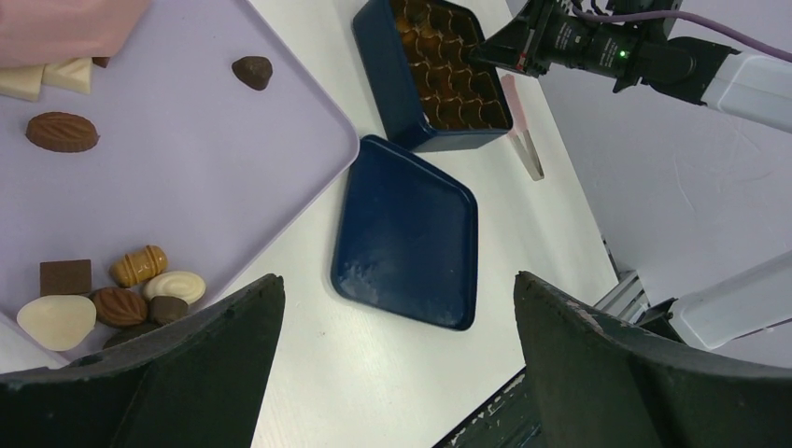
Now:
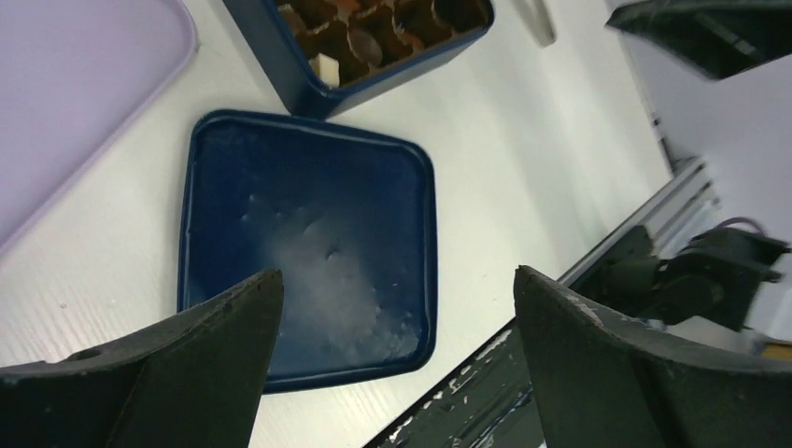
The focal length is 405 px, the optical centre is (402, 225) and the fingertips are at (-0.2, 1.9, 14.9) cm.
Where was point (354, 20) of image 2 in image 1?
[442, 101]
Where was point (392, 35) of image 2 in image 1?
[457, 117]
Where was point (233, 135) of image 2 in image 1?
[371, 156]
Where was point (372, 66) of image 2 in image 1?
[448, 126]
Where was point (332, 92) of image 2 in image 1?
[430, 130]
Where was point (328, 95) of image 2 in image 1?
[427, 131]
